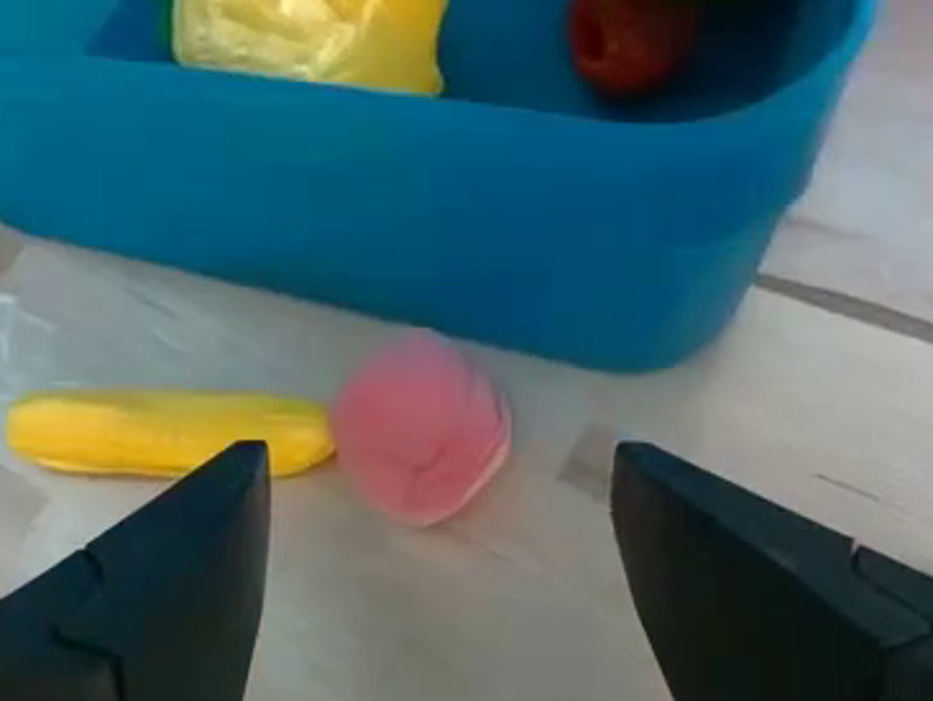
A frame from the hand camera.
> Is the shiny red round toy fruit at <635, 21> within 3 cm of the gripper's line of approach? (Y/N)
N
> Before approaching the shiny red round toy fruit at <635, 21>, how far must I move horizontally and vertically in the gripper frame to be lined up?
right 3.4 cm and up 5.6 cm
